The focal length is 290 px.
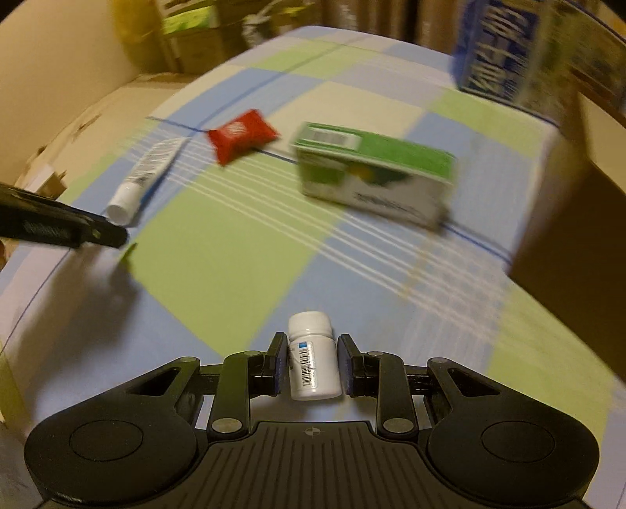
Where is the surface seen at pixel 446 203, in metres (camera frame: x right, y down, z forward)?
(0.114, -0.057, 0.226)

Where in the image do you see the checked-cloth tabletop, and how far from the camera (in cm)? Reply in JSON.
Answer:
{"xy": [219, 266], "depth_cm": 20.4}

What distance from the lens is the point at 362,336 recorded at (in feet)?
0.575

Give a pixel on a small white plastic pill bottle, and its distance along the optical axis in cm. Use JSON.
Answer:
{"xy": [313, 362], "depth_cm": 12.6}

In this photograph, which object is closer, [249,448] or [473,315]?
[249,448]

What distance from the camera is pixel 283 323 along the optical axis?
0.182 m

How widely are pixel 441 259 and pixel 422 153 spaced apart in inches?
3.04

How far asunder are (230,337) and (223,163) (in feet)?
0.562

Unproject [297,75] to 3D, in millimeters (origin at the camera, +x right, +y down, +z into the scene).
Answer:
(-20, -281, 355)

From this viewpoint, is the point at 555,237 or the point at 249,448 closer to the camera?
the point at 249,448

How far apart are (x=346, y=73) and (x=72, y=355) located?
1.534ft

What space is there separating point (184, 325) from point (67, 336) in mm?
118

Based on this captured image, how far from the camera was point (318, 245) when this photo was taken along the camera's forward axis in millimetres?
211

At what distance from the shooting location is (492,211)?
0.726ft

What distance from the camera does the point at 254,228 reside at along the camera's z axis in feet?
0.724

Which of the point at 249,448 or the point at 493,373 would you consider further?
the point at 493,373

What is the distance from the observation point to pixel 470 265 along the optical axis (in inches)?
7.76

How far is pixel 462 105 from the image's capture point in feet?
1.024

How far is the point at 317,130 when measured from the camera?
0.638 ft
